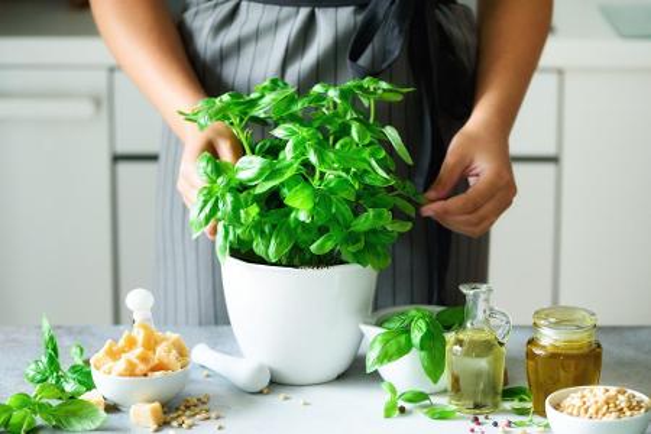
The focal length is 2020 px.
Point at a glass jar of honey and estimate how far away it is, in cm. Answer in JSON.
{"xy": [562, 352], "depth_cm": 198.2}
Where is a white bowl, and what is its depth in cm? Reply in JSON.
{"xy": [141, 386], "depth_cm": 199.2}
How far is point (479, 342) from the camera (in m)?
1.999
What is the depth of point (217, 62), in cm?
243.5
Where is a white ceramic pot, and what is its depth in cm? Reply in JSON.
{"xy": [298, 317], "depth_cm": 204.5}
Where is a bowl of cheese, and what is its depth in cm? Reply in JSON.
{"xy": [141, 366], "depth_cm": 200.4}
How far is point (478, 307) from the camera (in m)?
1.987
